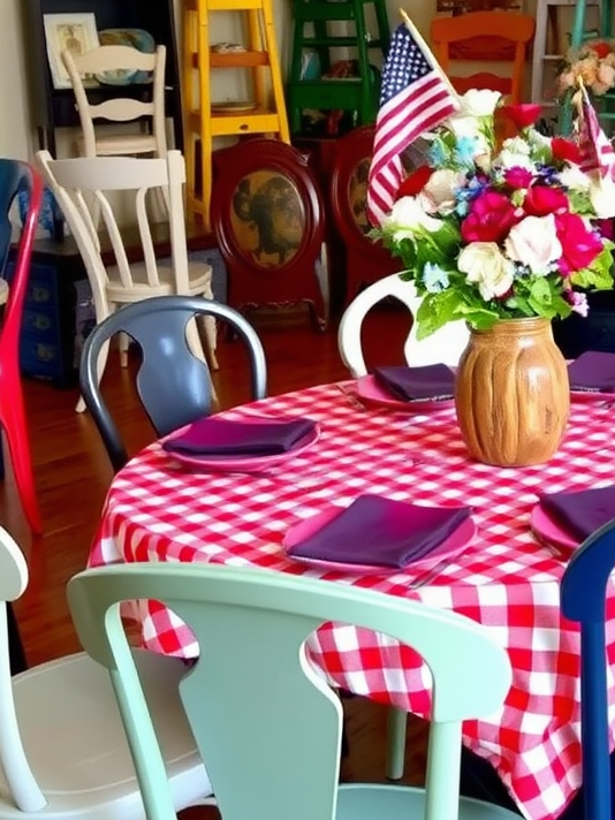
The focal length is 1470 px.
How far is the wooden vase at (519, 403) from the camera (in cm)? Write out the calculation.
Endpoints: (515, 319), (515, 469)
Physical span ≈ 21.9 cm
Apparent span = 469 - 319 = 150 px
Depth = focal length × physical span / apparent span = 1470 × 21.9 / 150 = 214.6 cm
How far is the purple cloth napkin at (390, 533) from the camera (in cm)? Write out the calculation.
Endpoints: (287, 552), (470, 510)
Physical span ≈ 23.6 cm
Apparent span = √((470 - 287)² + (552 - 510)²) = 188 px
Depth = focal length × physical span / apparent span = 1470 × 23.6 / 188 = 184.5 cm
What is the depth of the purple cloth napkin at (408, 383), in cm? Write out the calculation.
Endpoints: (373, 382), (455, 377)
Physical span ≈ 14.2 cm
Apparent span = √((455 - 373)² + (382 - 377)²) = 82 px
Depth = focal length × physical span / apparent span = 1470 × 14.2 / 82 = 254.6 cm
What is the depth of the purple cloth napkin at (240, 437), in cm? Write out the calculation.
Endpoints: (167, 437), (314, 437)
Physical span ≈ 22.7 cm
Apparent span = 314 - 167 = 147 px
Depth = focal length × physical span / apparent span = 1470 × 22.7 / 147 = 227.0 cm
